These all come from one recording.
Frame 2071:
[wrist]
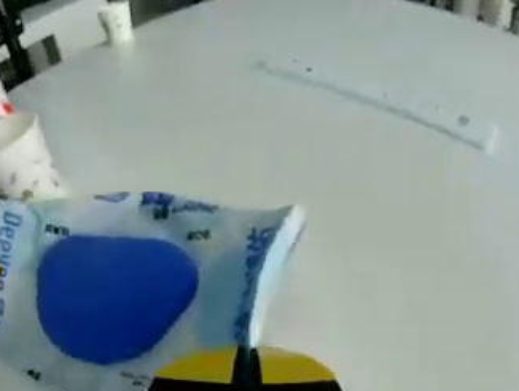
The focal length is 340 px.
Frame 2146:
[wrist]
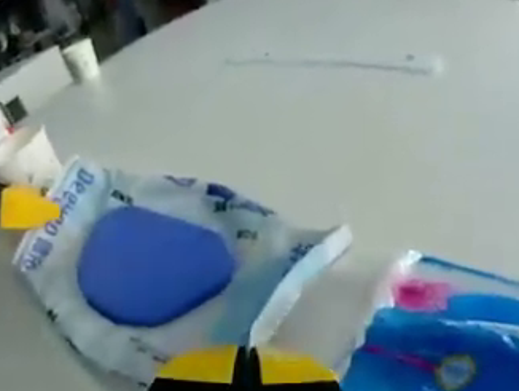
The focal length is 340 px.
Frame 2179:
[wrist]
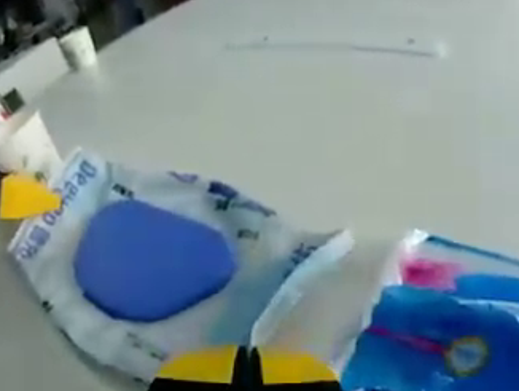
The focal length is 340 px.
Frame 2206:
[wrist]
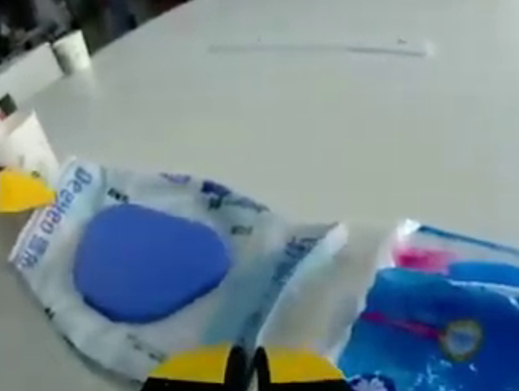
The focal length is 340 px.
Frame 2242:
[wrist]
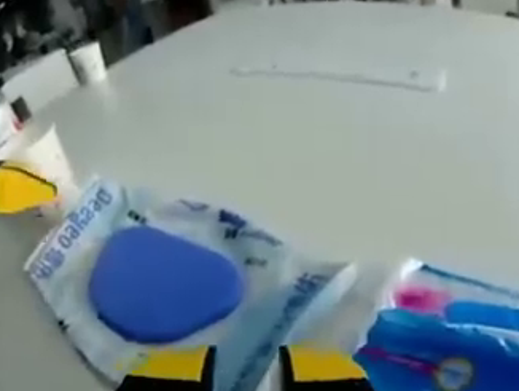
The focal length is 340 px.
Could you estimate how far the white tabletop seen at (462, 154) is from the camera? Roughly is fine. 243mm
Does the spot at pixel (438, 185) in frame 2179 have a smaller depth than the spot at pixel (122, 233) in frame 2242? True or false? true
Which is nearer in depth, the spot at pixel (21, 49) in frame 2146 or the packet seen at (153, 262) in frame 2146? the packet seen at (153, 262) in frame 2146
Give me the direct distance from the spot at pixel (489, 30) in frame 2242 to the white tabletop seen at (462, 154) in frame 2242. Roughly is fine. 506mm
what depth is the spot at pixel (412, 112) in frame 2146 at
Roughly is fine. 274mm
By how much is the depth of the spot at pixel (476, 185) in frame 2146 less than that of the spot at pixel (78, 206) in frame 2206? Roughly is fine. 34mm
